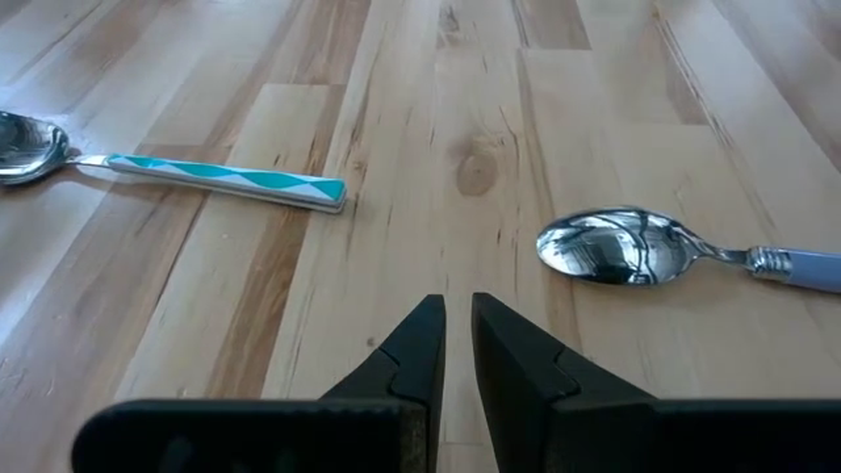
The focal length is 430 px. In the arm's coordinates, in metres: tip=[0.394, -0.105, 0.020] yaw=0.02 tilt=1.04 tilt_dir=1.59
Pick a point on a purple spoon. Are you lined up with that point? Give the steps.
Purple spoon: at (656, 250)
Where the gripper would land if it went straight down: (455, 361)
Gap right in the image ≈ 0.072 m
Gap up in the image ≈ 0.038 m
Image right, in the arm's axes = (cos(yaw), sin(yaw)) = (cos(0.02), sin(0.02)) = (1.000, 0.020)
Image up, in the arm's axes = (-sin(yaw), cos(yaw)) = (-0.020, 1.000)
Move = gap right * image right + gap up * image up = 0.072 * (1.000, 0.020) + 0.038 * (-0.020, 1.000) = (0.071, 0.039) m
Goal = tip + move = (0.394, -0.105) + (0.071, 0.039) = (0.465, -0.066) m
Distance to move = sqrt(0.071^2 + 0.039^2) = 0.081 m
Lined up (within 0.02 m)? 0.081 >= 0.02, so no
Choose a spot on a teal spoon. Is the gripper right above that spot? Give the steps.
Teal spoon: at (217, 183)
Where the gripper would land if it went straight down: (455, 361)
Gap right in the image ≈ -0.092 m
Gap up in the image ≈ 0.069 m
Image right, in the arm's axes = (cos(yaw), sin(yaw)) = (cos(0.02), sin(0.02)) = (1.000, 0.020)
Image up, in the arm's axes = (-sin(yaw), cos(yaw)) = (-0.020, 1.000)
Move = gap right * image right + gap up * image up = -0.092 * (1.000, 0.020) + 0.069 * (-0.020, 1.000) = (-0.093, 0.067) m
Goal = tip + move = (0.394, -0.105) + (-0.093, 0.067) = (0.301, -0.038) m
Distance to move = sqrt((-0.093)^2 + 0.067^2) = 0.115 m
Lined up (within 0.02 m)? 0.115 >= 0.02, so no
